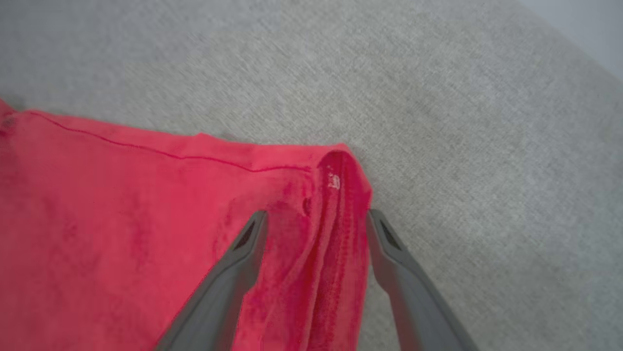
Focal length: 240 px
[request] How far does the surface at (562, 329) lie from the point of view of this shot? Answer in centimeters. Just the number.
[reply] 13.6
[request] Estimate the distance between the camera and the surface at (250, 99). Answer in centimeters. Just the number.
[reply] 15.9
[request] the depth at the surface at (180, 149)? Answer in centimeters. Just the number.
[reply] 14.2
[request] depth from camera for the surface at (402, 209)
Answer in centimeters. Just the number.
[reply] 14.6
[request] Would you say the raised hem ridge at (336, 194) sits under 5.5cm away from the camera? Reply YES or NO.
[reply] NO
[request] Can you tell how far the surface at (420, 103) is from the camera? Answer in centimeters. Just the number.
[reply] 16.3
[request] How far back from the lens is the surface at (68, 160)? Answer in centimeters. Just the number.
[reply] 14.1
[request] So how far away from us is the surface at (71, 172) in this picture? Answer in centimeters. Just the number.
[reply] 13.9
